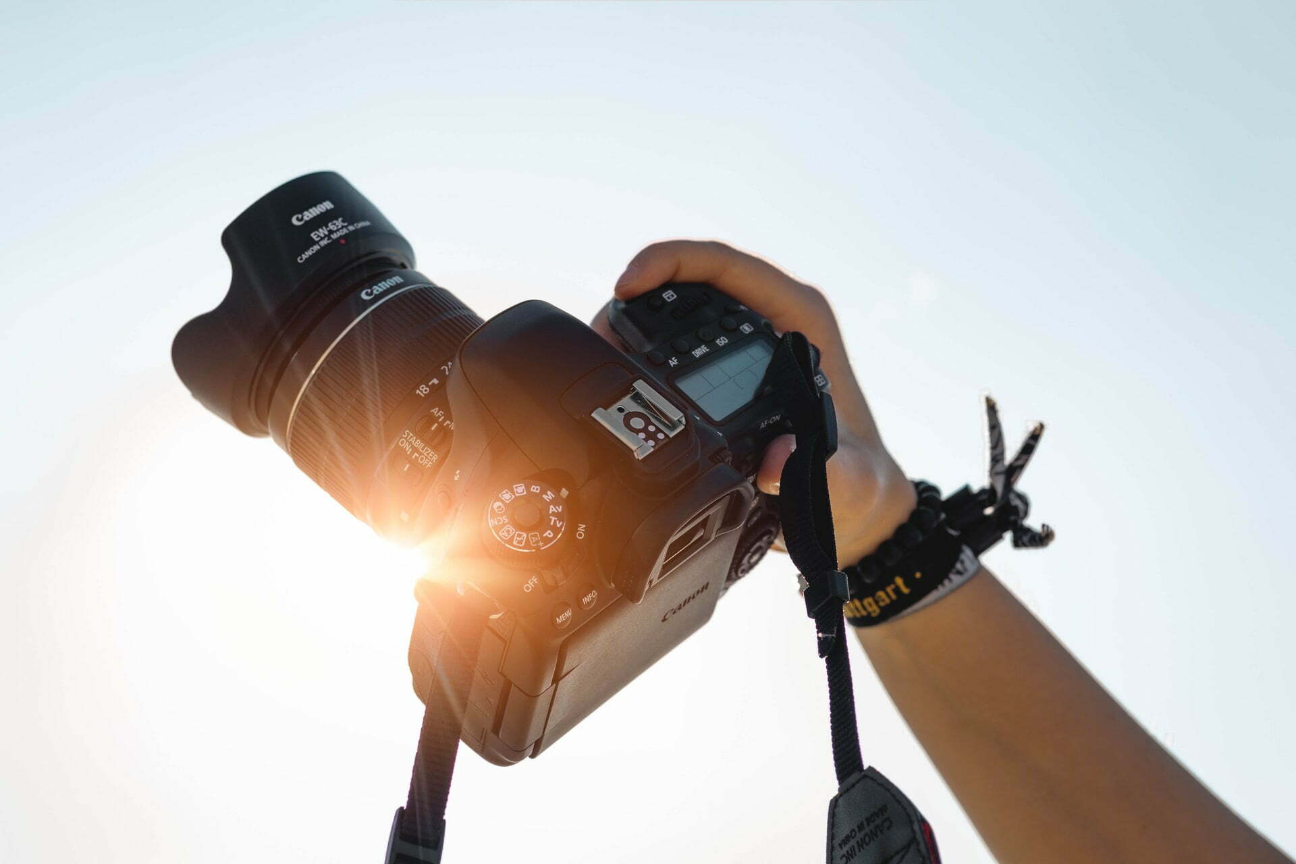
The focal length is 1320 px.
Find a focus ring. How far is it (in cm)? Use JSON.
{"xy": [372, 386], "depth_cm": 41.6}
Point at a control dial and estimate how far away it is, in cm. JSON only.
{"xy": [528, 517], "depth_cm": 31.4}
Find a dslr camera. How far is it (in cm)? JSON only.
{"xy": [504, 442], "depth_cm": 33.4}
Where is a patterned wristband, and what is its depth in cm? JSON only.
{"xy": [910, 565], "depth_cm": 45.8}
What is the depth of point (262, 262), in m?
0.446
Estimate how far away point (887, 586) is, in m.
0.461
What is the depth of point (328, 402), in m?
0.426
